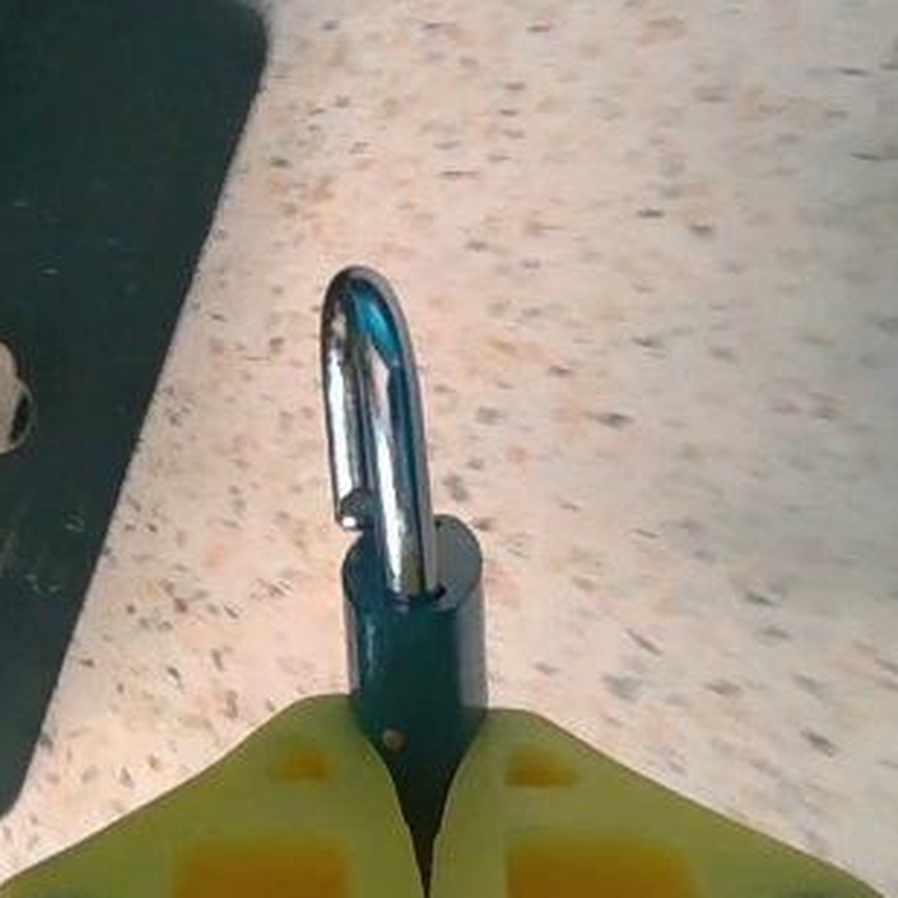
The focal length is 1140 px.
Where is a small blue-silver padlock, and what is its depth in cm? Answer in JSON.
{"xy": [417, 623], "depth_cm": 8.2}
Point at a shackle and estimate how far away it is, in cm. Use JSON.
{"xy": [376, 419], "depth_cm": 8.1}
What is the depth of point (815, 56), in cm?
16.7
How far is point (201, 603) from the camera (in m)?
0.203
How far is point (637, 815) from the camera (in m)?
0.074
